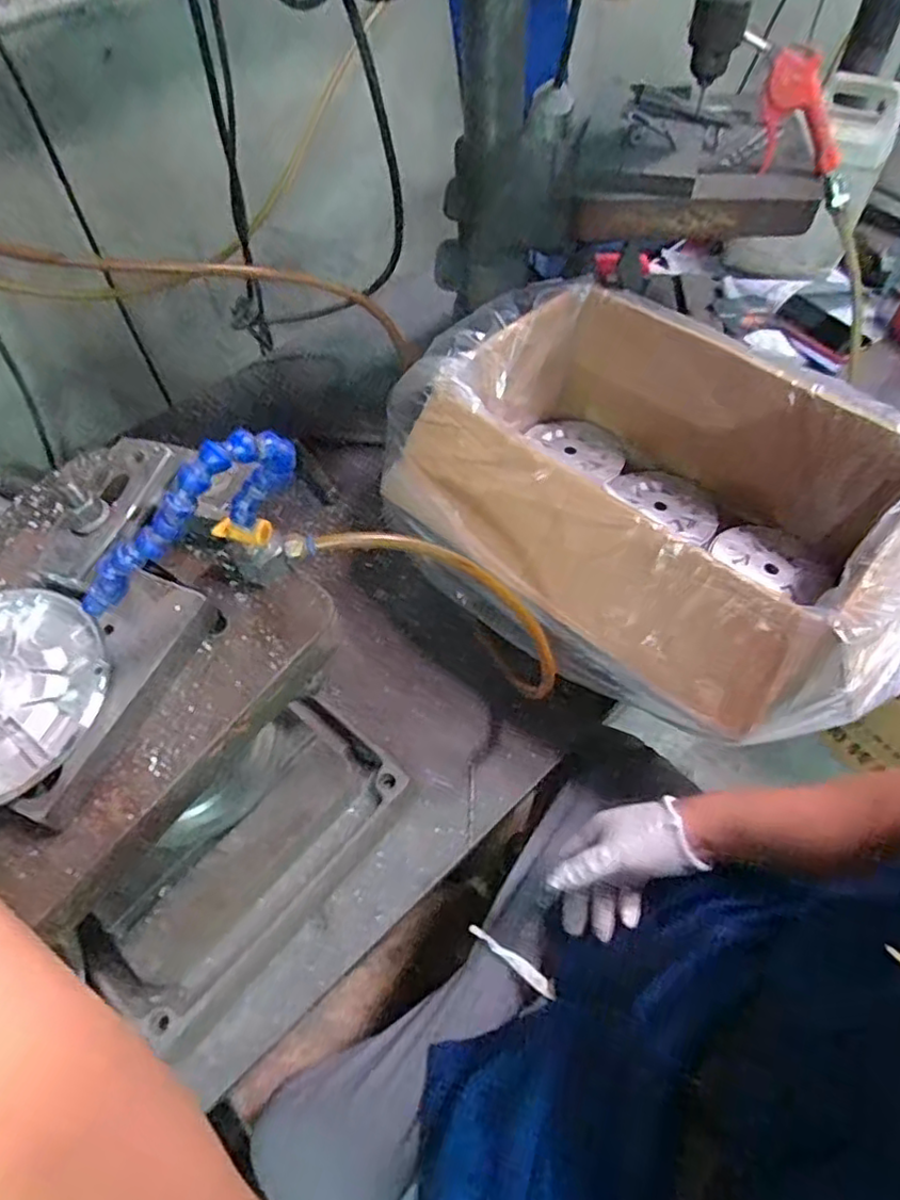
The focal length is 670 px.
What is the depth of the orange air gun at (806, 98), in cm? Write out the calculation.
Opposite edges: (819, 55), (817, 175)
Physical size ≈ 12.7 cm
Apparent size = √((819 - 817)² + (175 - 55)²) = 120 px
Depth = focal length × physical size / apparent size = 670 × 12.7 / 120 = 70.9 cm
